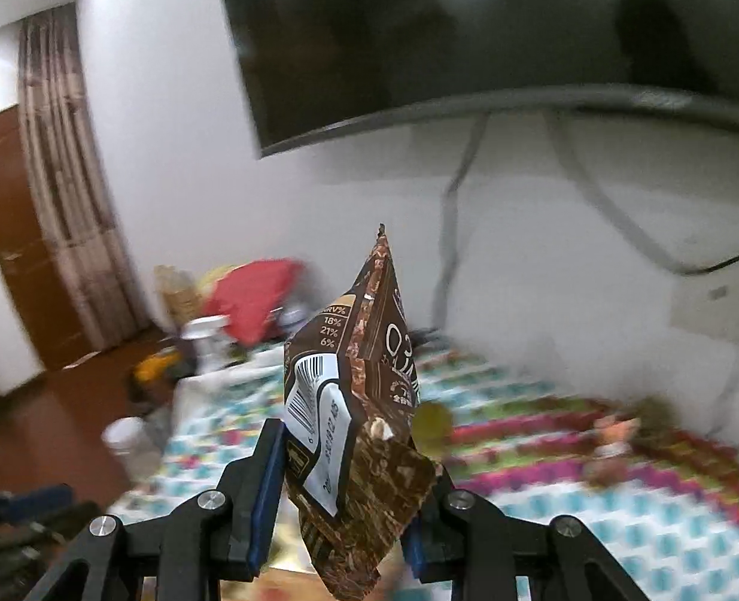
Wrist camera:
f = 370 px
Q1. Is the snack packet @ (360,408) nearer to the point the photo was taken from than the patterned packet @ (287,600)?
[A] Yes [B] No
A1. A

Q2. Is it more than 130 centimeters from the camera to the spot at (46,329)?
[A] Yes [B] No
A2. A

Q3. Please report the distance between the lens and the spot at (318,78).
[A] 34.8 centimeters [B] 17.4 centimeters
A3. A

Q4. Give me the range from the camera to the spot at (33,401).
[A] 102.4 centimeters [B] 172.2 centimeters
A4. B

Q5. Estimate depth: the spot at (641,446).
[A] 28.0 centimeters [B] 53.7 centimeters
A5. A

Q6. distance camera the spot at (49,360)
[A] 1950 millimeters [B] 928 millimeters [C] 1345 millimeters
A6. A

